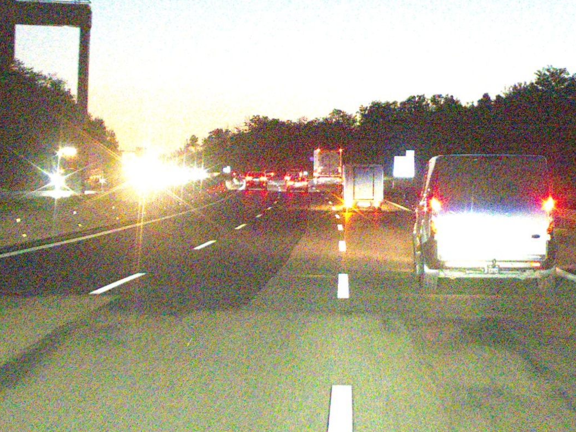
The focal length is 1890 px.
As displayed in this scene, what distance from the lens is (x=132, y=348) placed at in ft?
57.5

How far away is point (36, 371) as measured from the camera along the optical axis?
50.4 feet

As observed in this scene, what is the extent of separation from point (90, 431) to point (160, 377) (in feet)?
10.9

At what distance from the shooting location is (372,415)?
12719 mm

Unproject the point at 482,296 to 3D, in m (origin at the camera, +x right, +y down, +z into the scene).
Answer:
(2.66, 1.10, 25.78)

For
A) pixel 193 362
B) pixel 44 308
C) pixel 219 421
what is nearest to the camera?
pixel 219 421

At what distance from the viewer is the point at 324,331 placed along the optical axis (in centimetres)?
1967

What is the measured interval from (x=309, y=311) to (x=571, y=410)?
32.0 feet

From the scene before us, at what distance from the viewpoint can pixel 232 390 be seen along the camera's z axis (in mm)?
14175

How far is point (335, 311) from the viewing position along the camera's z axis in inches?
889

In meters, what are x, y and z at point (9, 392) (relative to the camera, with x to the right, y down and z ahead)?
(-2.04, 1.29, 13.90)

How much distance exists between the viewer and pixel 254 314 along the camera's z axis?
22172 millimetres

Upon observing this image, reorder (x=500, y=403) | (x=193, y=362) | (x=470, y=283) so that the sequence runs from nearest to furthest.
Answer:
(x=500, y=403)
(x=193, y=362)
(x=470, y=283)

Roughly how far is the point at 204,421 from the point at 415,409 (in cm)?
160

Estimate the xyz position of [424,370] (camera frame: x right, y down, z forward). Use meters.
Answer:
(1.15, 1.29, 15.84)

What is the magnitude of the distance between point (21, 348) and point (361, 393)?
14.5 feet

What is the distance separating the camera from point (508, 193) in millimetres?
25208

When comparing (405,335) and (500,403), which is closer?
(500,403)

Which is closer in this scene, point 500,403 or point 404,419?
point 404,419

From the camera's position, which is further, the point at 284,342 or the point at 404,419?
the point at 284,342

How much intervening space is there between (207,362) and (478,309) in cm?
762

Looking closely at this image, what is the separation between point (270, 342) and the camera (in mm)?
18476

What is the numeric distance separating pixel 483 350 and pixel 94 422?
636 cm
